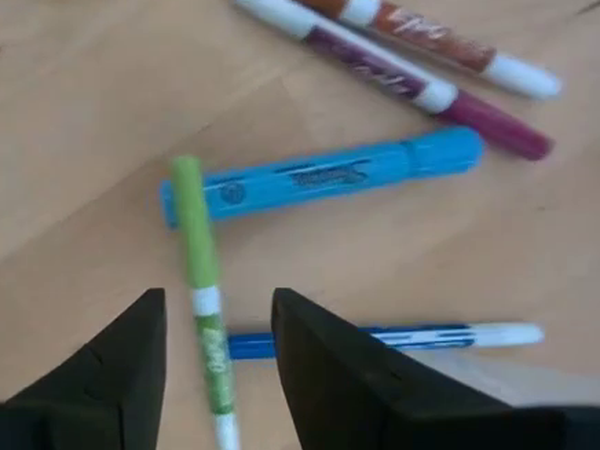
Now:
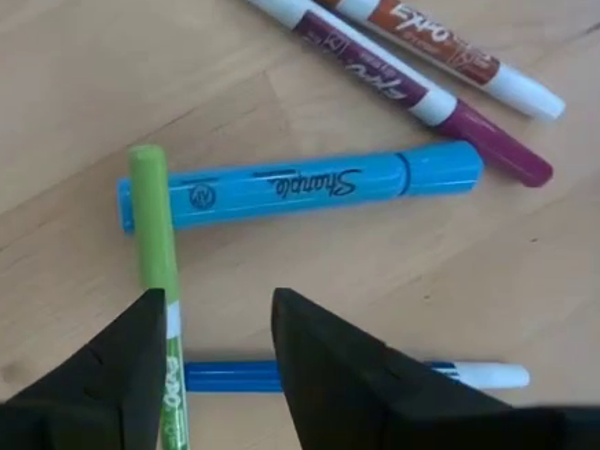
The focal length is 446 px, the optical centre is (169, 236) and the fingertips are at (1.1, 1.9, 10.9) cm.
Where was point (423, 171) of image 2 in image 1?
[427, 156]
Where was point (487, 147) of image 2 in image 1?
[488, 129]
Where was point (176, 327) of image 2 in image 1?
[215, 306]
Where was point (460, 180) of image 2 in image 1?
[461, 162]
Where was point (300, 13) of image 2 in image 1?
[308, 26]
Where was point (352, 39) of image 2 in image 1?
[356, 45]
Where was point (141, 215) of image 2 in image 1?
[181, 215]
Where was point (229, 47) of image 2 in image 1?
[247, 60]
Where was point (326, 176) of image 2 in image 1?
[340, 168]
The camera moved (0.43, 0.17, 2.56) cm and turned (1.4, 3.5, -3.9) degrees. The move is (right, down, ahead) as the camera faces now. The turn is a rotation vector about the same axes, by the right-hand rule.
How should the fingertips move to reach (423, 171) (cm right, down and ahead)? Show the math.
Same point in image 1: (427, 156)
Lens distortion: small
With the camera's turn undone = (427, 156) rotated by (-1.4, -3.5, 3.9) degrees = (395, 186)
Shift in x = 395 − 423 = -28 px
Pixels from centre = 395 − 169 = 226 px
Depth = (focal length × move right − pixels from centre × move ahead) ÷ shift = (446 × 0.43 − 226 × 2.56) ÷ (-28) = (191.78 − 578.56) ÷ (-28) = -386.78 ÷ (-28) = 13.8 cm
Right of the camera = (x − centre x) × depth ÷ focal length = (423 − 169) × 13.8 ÷ 446 = 7.9 cm
Down from the camera = (y − centre y) × depth ÷ focal length = (171 − 236) × 13.8 ÷ 446 = -2.0 cm
Offset = (right, down, depth) − fingertips = (7.9, -2.0, 13.8) − (1.1, 1.9, 10.9) = (6.8, -3.9, 2.9) cm
Between the fingers? no
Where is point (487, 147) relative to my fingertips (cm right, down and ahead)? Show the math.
Same point in image 1: (488, 129)
Lens distortion: small
With the camera's turn undone = (488, 129) rotated by (-1.4, -3.5, 3.9) degrees = (453, 165)
Shift in x = 453 − 487 = -34 px
Pixels from centre = 453 − 169 = 284 px
Depth = (focal length × move right − pixels from centre × move ahead) ÷ shift = (446 × 0.43 − 284 × 2.56) ÷ (-34) = (191.78 − 727.04) ÷ (-34) = -535.26 ÷ (-34) = 15.7 cm
Right of the camera ≈ 11.4 cm
Down from the camera ≈ -3.1 cm
Offset = (right, down, depth) − fingertips = (11.4, -3.1, 15.7) − (1.1, 1.9, 10.9) = (10.3, -5.0, 4.8) cm
Between the fingers? no
